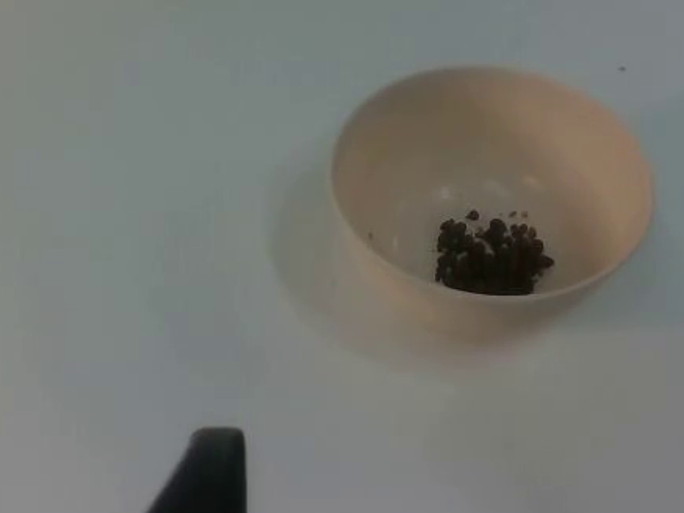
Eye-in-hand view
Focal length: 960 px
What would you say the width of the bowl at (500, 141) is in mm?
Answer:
143 millimeters
